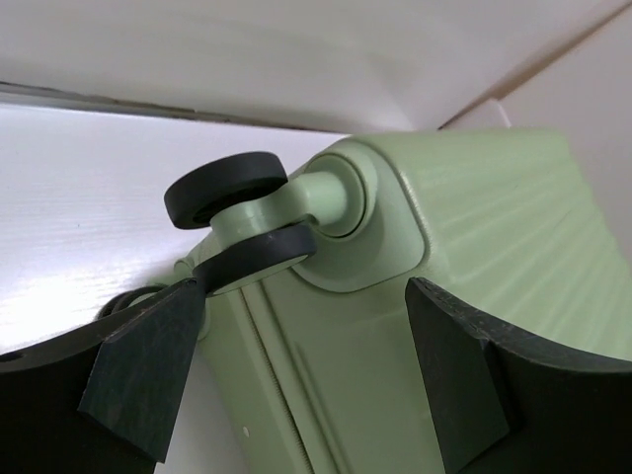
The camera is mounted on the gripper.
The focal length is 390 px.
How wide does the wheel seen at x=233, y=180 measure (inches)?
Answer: 0.8 inches
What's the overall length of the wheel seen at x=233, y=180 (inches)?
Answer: 1.9 inches
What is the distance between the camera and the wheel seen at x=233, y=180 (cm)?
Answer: 14.5 centimeters
